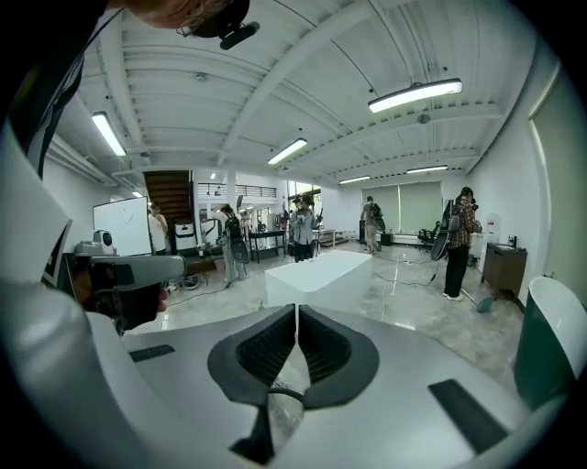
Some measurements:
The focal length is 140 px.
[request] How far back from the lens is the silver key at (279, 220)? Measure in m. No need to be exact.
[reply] no silver key visible
[request] 5 m — is point (238, 245) closer than that to the camera?
[reply] yes
[request] Estimate how far point (219, 128) lies from point (182, 215) in the physical scene. Measure in m. No need to be exact.
[reply] 3.2
